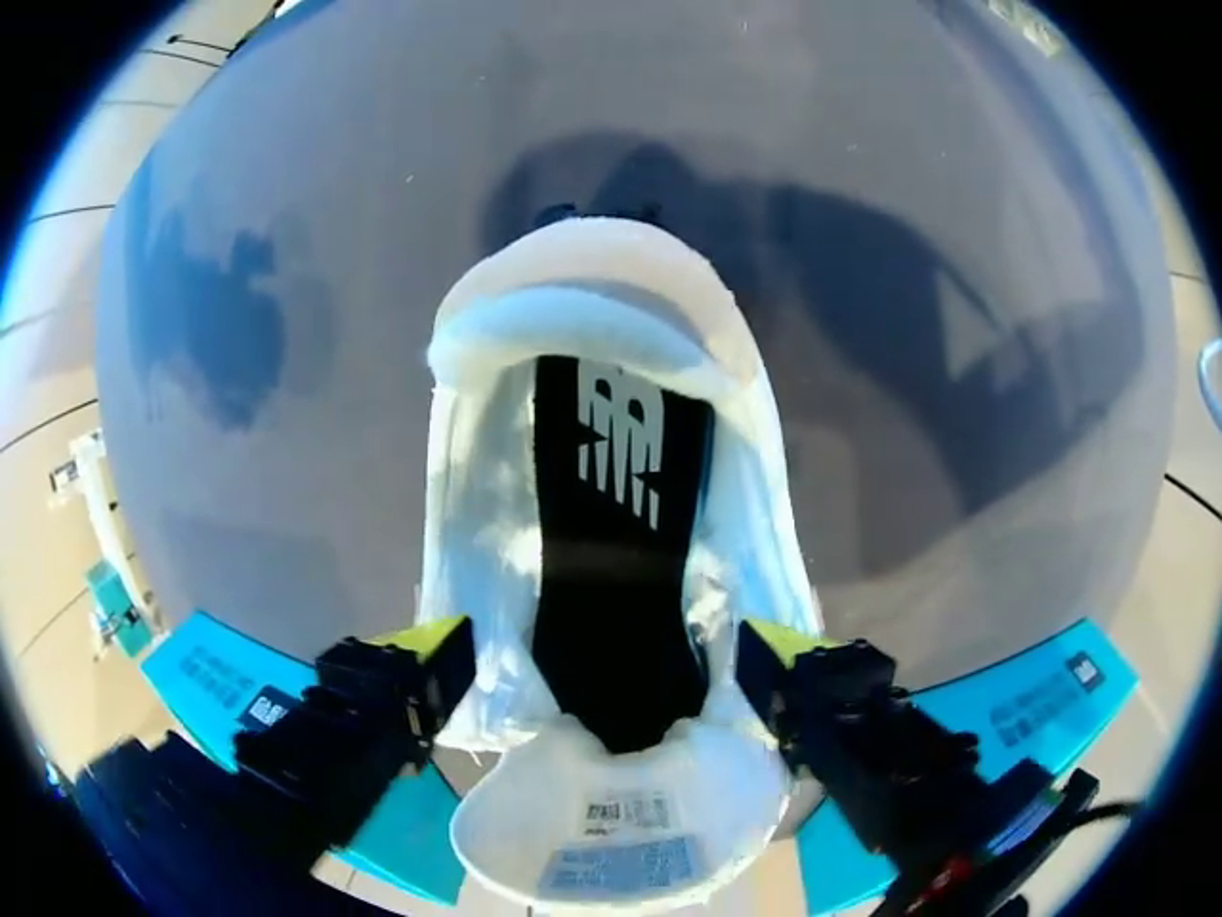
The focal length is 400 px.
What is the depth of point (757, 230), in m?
0.138
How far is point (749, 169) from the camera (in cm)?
12.8
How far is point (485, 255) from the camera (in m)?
0.151
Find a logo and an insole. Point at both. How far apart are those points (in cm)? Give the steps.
Logo: at (617, 402), depth ≈ 12.4 cm
Insole: at (621, 444), depth ≈ 12.8 cm
Offset across the image ≈ 1.3 cm
Depth offset = 12.8 - 12.4 = 0.4 cm
Distance = sqrt(offset across the image^2 + depth offset^2) = sqrt(1.3^2 + 0.4^2) = 1.4 cm
